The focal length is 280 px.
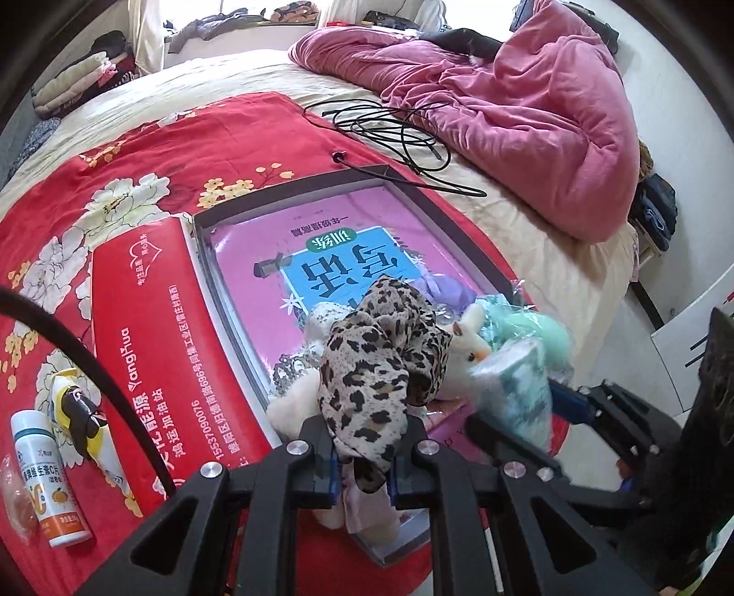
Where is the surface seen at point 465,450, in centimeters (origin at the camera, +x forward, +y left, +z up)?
(18.2, -7.5, -9.6)

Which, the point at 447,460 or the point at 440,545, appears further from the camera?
the point at 447,460

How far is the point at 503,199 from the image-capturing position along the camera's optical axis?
0.388 meters

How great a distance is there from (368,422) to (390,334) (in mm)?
44

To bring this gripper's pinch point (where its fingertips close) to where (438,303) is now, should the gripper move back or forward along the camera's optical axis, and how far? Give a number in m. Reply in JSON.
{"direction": "forward", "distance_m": 0.060}

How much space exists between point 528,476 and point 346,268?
0.212 meters

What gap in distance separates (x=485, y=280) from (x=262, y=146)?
351 mm

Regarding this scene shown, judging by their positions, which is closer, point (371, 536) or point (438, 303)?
point (371, 536)

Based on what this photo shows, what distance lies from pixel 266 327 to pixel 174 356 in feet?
0.335

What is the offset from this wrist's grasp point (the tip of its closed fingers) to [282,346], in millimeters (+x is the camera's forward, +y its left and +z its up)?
(67, 59, 16)

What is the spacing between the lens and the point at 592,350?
0.933 feet

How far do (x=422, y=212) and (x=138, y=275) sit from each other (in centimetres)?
27.2

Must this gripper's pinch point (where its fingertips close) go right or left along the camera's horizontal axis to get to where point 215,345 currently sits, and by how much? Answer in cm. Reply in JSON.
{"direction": "left", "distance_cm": 6.7}

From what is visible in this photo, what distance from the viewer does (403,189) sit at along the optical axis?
29.6 centimetres

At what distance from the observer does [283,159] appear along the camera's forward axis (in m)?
0.321

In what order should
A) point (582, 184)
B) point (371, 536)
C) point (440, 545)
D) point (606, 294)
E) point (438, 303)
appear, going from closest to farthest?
point (440, 545), point (371, 536), point (438, 303), point (582, 184), point (606, 294)

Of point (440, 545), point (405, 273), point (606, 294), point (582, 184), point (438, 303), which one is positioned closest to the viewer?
point (440, 545)

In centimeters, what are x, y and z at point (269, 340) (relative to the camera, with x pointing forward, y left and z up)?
(19.8, 7.0, -1.4)

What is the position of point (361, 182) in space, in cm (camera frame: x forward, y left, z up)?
(29.7, 0.3, 15.9)

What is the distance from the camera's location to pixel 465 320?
0.186 m

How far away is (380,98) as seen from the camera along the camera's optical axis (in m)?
0.557

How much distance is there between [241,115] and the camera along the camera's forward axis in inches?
14.69

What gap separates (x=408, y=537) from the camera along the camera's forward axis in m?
0.132

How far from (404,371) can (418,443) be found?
0.026 meters

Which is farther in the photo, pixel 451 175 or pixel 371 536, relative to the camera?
pixel 451 175

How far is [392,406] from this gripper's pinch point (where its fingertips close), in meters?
0.048

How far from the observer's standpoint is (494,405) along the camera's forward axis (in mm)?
114
